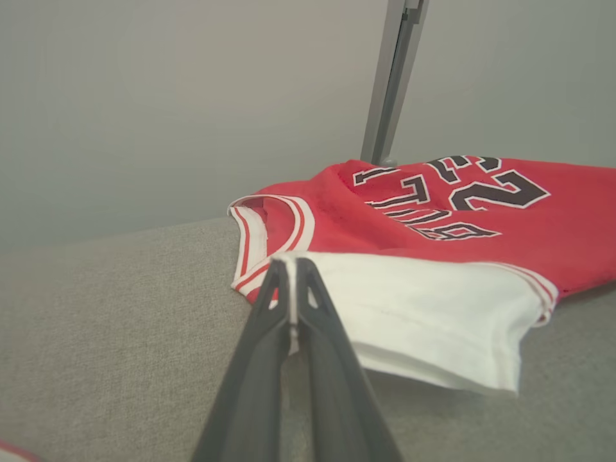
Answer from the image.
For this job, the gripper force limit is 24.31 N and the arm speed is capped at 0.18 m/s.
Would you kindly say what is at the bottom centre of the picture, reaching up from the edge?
It is the dark jaws of a gripper.
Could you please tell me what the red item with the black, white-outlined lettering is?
A sports jersey
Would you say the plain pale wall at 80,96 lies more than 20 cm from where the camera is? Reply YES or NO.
YES
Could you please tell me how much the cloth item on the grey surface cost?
I can't tell its cost from the photo.
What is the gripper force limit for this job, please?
24.31 N
